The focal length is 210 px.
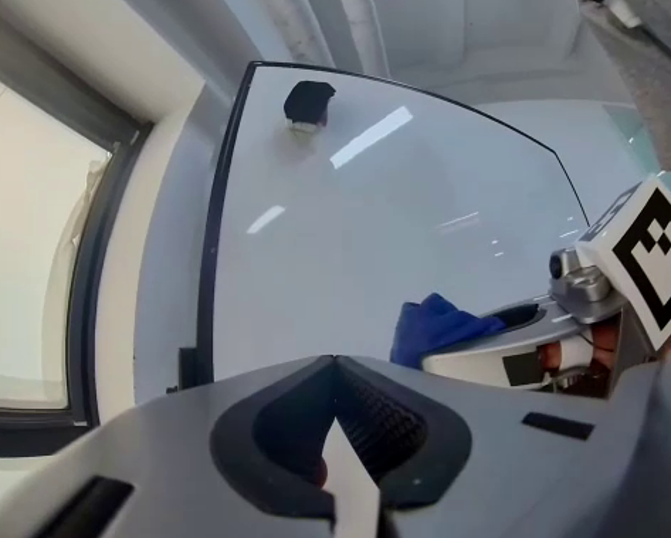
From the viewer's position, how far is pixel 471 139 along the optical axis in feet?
1.39

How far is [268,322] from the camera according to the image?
0.24 m

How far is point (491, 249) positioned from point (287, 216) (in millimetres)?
360

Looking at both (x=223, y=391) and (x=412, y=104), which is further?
(x=412, y=104)

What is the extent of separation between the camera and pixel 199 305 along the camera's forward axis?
0.739 ft

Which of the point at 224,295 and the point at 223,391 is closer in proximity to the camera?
the point at 223,391

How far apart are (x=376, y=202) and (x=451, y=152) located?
0.824 ft

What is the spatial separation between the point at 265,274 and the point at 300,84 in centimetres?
33.2

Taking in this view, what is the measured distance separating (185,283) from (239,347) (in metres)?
0.23

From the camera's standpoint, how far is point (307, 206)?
28.6cm

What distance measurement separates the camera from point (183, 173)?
14.72 inches

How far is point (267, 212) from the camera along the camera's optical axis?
27.2cm

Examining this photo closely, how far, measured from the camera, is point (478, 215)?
35.4 cm

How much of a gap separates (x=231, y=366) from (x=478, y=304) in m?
0.36

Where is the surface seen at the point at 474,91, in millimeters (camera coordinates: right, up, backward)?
(1250, 1568, -1327)

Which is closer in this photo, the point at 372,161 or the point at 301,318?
the point at 301,318

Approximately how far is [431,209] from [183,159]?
51.2 centimetres

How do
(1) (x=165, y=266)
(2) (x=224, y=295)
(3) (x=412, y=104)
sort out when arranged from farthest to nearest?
(3) (x=412, y=104)
(1) (x=165, y=266)
(2) (x=224, y=295)

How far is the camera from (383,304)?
27.5 centimetres

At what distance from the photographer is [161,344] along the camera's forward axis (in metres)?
0.30

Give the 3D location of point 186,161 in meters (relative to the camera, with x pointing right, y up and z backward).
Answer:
(-0.329, 0.230, -0.380)

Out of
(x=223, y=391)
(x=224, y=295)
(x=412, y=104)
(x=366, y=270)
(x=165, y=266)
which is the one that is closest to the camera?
(x=223, y=391)

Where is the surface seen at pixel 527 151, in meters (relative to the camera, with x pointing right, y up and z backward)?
(0.643, 0.382, -0.502)
